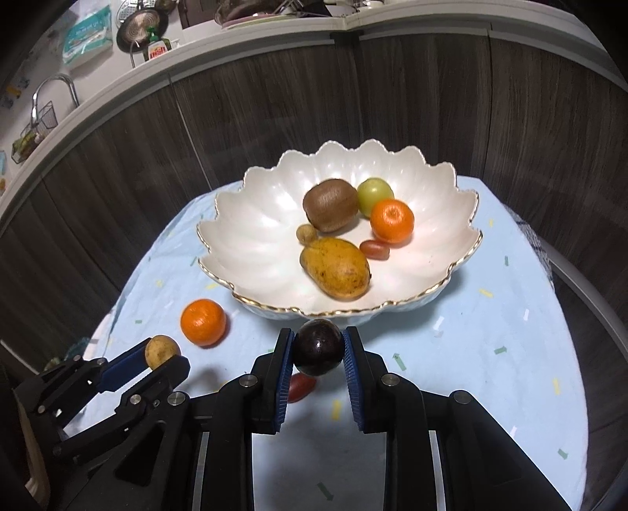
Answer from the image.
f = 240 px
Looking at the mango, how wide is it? 4.6 cm
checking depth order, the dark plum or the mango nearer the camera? the dark plum
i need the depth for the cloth 16.5 cm
